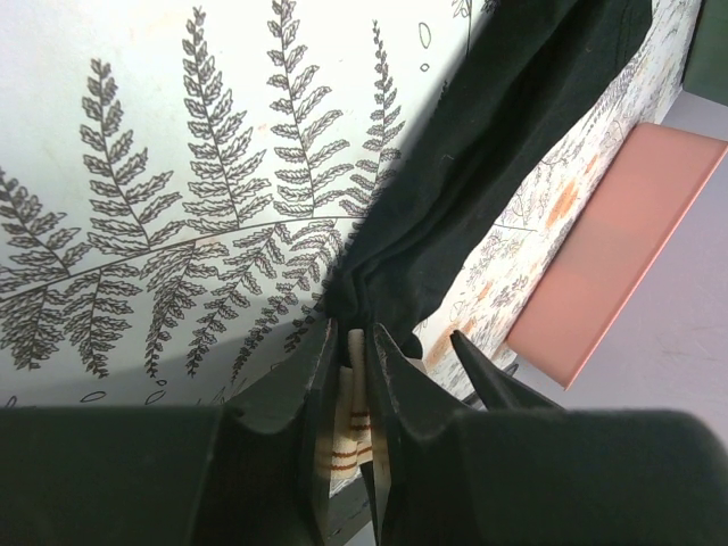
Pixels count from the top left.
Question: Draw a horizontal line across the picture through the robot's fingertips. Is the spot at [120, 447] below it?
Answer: Yes.

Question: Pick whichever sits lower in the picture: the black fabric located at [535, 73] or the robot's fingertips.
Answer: The robot's fingertips.

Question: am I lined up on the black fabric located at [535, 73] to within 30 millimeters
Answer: No

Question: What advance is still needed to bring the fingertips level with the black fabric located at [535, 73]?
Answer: Approximately 64 millimeters.

